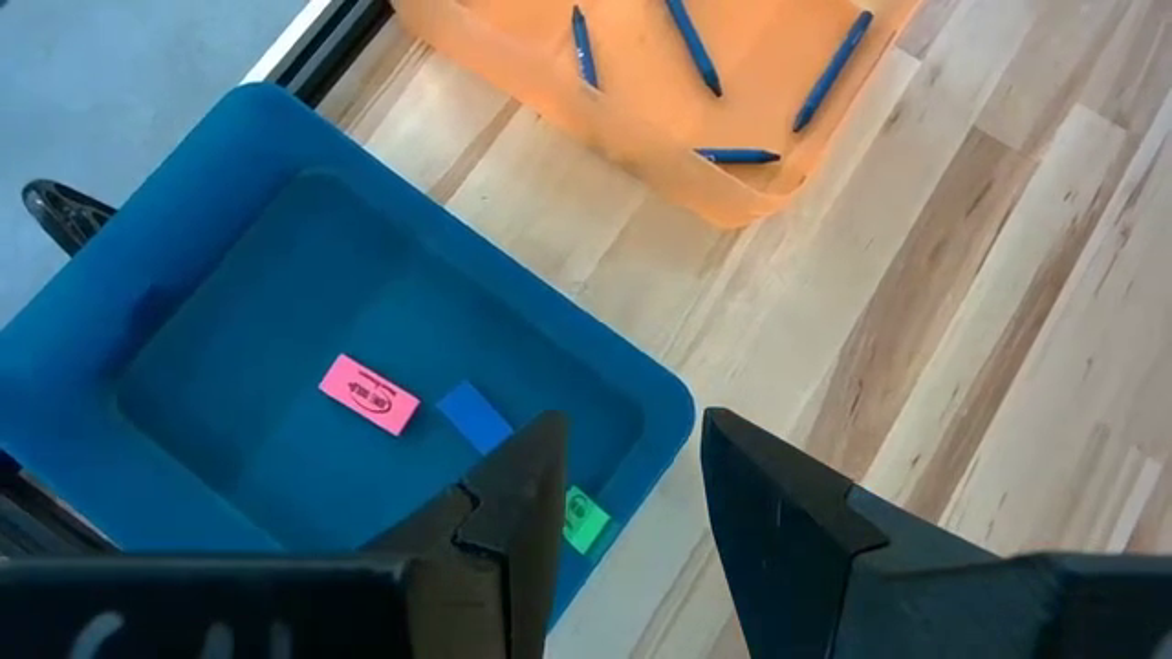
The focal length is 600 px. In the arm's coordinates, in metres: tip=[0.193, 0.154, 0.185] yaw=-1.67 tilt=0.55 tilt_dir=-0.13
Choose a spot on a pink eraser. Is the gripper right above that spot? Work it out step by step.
Pink eraser: at (352, 385)
Spot straight below the gripper: (605, 449)
Error right in the picture ≈ -0.128 m
Error up in the picture ≈ 0.032 m
Picture right, in the arm's axes = (cos(yaw), sin(yaw)) = (cos(-1.67), sin(-1.67)) = (-0.099, -0.995)
Picture up, in the arm's axes = (-sin(yaw), cos(yaw)) = (0.995, -0.099)
Move = error right × picture right + error up × picture up = -0.128 × (-0.099, -0.995) + 0.032 × (0.995, -0.099) = (0.045, 0.124) m
Goal = tip + move = (0.193, 0.154) + (0.045, 0.124) = (0.238, 0.278) m
Length of the move = √(0.045² + 0.124²) = 0.132 m
Lined up (within 0.02 m)? 0.132 ≥ 0.02, so no
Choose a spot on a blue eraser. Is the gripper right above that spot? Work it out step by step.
Blue eraser: at (466, 409)
Spot straight below the gripper: (605, 449)
Error right in the picture ≈ -0.070 m
Error up in the picture ≈ 0.020 m
Picture right, in the arm's axes = (cos(yaw), sin(yaw)) = (cos(-1.67), sin(-1.67)) = (-0.099, -0.995)
Picture up, in the arm's axes = (-sin(yaw), cos(yaw)) = (0.995, -0.099)
Move = error right × picture right + error up × picture up = -0.070 × (-0.099, -0.995) + 0.020 × (0.995, -0.099) = (0.027, 0.068) m
Goal = tip + move = (0.193, 0.154) + (0.027, 0.068) = (0.220, 0.222) m
Length of the move = √(0.027² + 0.068²) = 0.073 m
Lined up (within 0.02 m)? 0.073 ≥ 0.02, so no
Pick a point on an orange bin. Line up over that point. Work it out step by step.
Orange bin: at (661, 88)
Spot straight below the gripper: (605, 449)
Error right in the picture ≈ 0.035 m
Error up in the picture ≈ 0.204 m
Picture right, in the arm's axes = (cos(yaw), sin(yaw)) = (cos(-1.67), sin(-1.67)) = (-0.099, -0.995)
Picture up, in the arm's axes = (-sin(yaw), cos(yaw)) = (0.995, -0.099)
Move = error right × picture right + error up × picture up = 0.035 × (-0.099, -0.995) + 0.204 × (0.995, -0.099) = (0.200, -0.055) m
Goal = tip + move = (0.193, 0.154) + (0.200, -0.055) = (0.393, 0.099) m
Length of the move = √(0.200² + (-0.055)²) = 0.207 m
Lined up before the move (within 0.02 m)? 0.207 ≥ 0.02, so no
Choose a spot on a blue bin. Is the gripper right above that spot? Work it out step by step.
Blue bin: at (275, 262)
Spot straight below the gripper: (605, 449)
Error right in the picture ≈ -0.177 m
Error up in the picture ≈ 0.099 m
Picture right, in the arm's axes = (cos(yaw), sin(yaw)) = (cos(-1.67), sin(-1.67)) = (-0.099, -0.995)
Picture up, in the arm's axes = (-sin(yaw), cos(yaw)) = (0.995, -0.099)
Move = error right × picture right + error up × picture up = -0.177 × (-0.099, -0.995) + 0.099 × (0.995, -0.099) = (0.116, 0.166) m
Goal = tip + move = (0.193, 0.154) + (0.116, 0.166) = (0.309, 0.320) m
Length of the move = √(0.116² + 0.166²) = 0.203 m
Lined up (within 0.02 m)? 0.203 ≥ 0.02, so no
